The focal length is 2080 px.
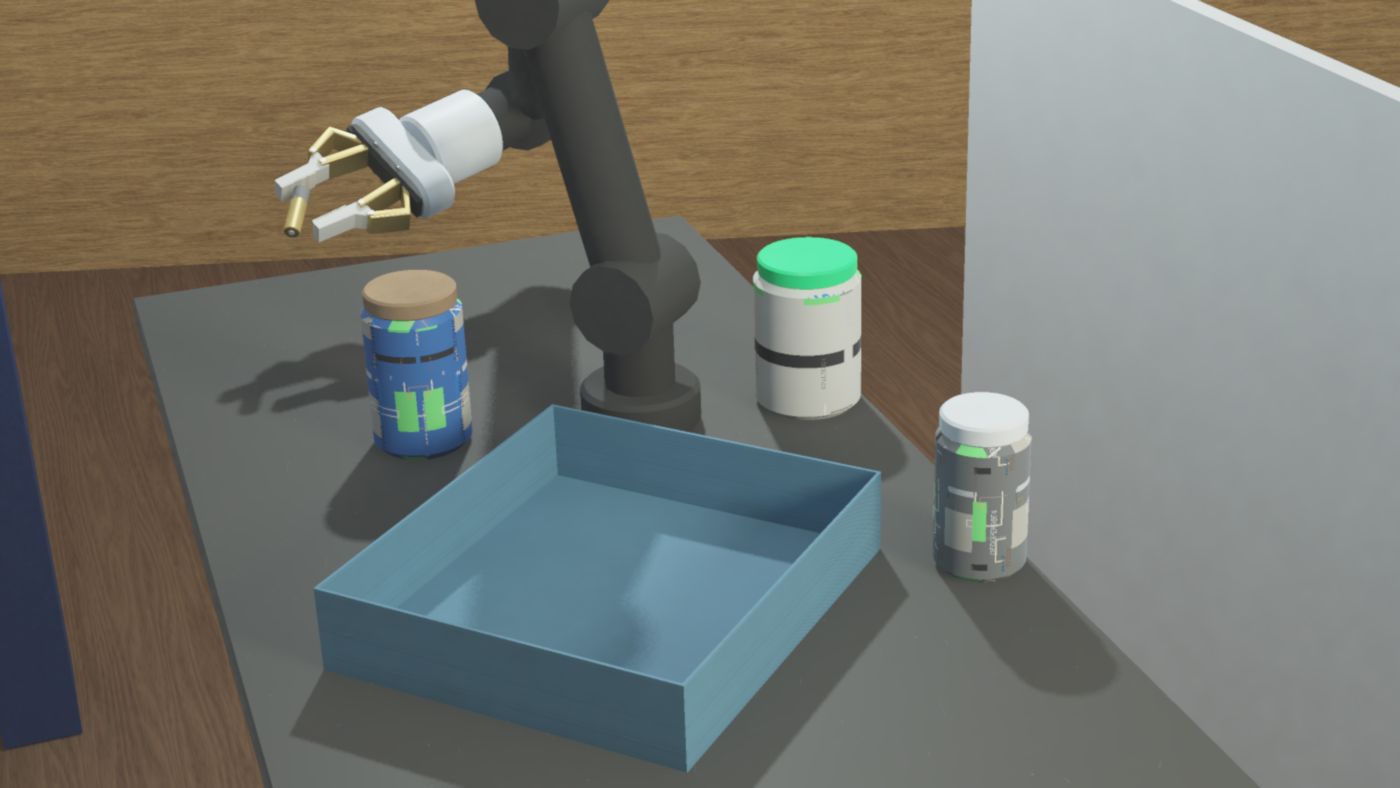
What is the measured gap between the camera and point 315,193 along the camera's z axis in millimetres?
4367

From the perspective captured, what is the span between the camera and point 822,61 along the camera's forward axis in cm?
431.1

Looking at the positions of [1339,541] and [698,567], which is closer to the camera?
[698,567]

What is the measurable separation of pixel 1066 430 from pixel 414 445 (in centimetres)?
77.6

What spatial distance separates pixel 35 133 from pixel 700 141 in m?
1.371

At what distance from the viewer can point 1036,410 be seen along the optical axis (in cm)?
219.4

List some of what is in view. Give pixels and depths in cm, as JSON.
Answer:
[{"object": "bin", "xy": [604, 582], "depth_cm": 147.3}]

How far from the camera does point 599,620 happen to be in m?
1.427

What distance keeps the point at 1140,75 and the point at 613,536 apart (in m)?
0.698

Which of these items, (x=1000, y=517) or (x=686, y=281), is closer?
(x=1000, y=517)

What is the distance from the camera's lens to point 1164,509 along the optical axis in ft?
6.466

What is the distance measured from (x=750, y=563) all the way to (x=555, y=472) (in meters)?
0.206

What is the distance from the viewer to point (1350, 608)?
1.706 meters

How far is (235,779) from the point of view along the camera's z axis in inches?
107.76

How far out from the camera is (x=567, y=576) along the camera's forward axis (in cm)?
148.2

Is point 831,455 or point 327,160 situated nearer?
point 831,455

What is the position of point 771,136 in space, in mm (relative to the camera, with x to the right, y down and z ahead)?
(151, -542, 4374)

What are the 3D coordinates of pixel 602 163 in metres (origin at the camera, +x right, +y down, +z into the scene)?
(-0.075, -0.178, 1.605)
